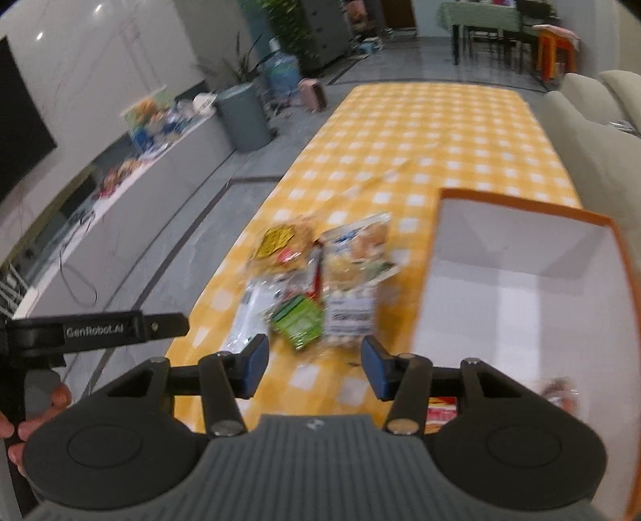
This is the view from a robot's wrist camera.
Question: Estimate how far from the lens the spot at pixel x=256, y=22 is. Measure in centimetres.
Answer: 193 centimetres

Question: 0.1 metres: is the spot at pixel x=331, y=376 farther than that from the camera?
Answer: yes

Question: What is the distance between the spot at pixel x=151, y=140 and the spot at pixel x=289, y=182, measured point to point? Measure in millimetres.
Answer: 1338 millimetres

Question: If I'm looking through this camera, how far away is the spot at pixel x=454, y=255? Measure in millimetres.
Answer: 341 millimetres

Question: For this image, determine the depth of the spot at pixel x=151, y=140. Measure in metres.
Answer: 1.40 metres

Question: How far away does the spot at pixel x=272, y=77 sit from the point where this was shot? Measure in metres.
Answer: 2.21 metres

